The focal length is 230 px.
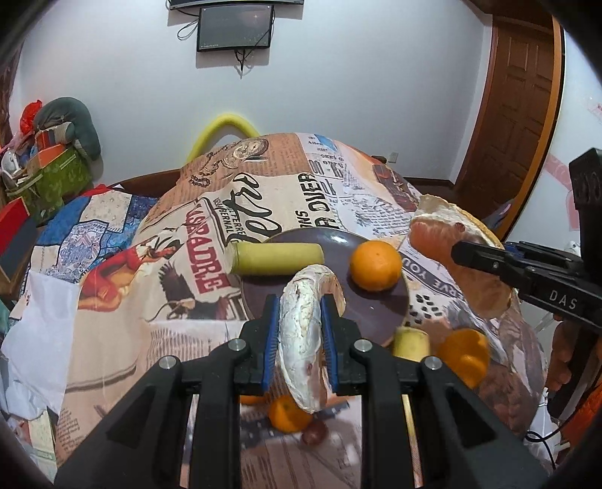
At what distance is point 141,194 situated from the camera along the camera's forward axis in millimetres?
714

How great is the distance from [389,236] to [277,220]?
18.5 cm

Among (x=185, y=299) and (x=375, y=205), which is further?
(x=375, y=205)

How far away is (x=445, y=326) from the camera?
0.227 m

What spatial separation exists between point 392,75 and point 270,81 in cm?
84.6

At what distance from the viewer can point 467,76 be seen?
1.247m

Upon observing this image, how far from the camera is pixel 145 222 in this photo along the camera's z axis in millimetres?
435

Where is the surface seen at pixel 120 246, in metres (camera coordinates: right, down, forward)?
(-0.546, 0.011, 0.538)

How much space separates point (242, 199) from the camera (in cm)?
39.2

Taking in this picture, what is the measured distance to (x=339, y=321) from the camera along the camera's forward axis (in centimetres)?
9.3

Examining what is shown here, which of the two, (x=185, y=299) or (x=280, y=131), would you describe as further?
(x=280, y=131)

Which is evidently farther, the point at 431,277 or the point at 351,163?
the point at 351,163

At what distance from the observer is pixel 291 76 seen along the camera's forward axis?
3.638 feet

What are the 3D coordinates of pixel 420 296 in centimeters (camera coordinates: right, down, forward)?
(15.3, 6.9, 26.6)

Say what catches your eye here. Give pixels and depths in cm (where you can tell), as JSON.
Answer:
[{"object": "dark plate", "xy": [361, 308], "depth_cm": 24.8}, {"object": "newspaper-print cloth", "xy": [263, 195], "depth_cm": 42.9}, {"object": "pale pomelo wedge", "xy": [301, 334], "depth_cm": 9.6}, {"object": "wooden door", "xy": [515, 113]}]

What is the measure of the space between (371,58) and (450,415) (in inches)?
66.37

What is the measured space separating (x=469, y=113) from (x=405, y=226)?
2174mm

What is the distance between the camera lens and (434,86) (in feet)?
4.266
